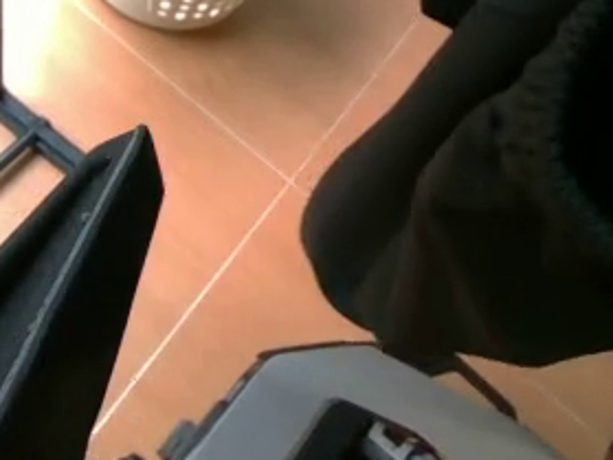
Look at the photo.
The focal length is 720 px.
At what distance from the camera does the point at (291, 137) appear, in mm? 1312 millimeters
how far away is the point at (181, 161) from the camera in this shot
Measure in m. 1.23 meters
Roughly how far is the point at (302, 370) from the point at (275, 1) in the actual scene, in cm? 76 centimeters
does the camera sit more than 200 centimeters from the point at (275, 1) nope
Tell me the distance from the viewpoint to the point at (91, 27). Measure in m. 1.23 meters
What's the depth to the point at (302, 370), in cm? 97 centimeters
